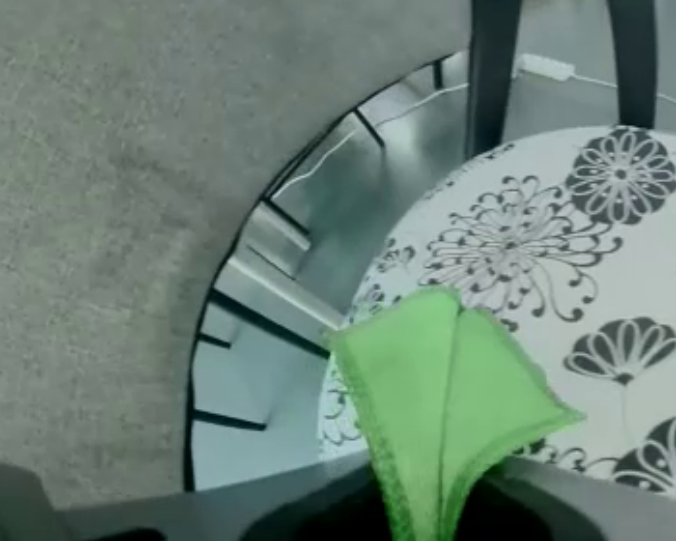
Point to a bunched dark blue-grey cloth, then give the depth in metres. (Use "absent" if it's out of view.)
absent

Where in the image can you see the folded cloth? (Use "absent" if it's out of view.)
437,397

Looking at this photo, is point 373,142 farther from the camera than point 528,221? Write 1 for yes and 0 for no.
1

